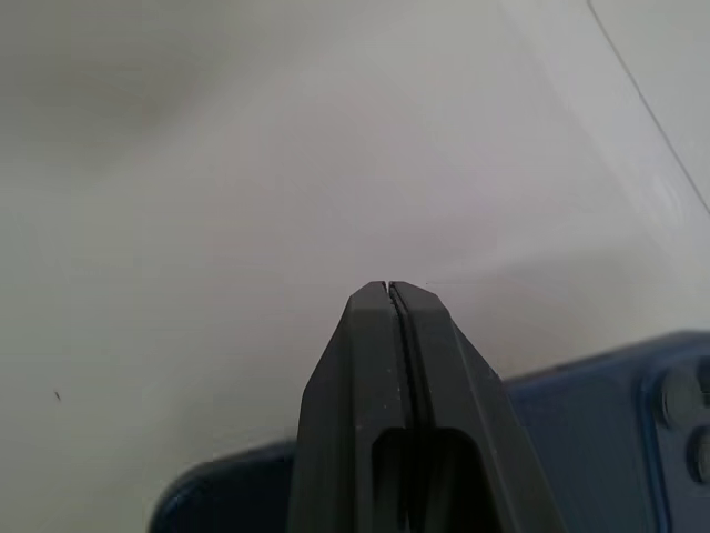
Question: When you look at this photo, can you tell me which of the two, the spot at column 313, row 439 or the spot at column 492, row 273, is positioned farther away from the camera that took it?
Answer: spot at column 492, row 273

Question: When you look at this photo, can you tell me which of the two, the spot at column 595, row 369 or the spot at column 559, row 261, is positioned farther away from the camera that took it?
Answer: spot at column 559, row 261

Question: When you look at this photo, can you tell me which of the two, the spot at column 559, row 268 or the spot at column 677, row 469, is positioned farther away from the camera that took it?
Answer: spot at column 559, row 268

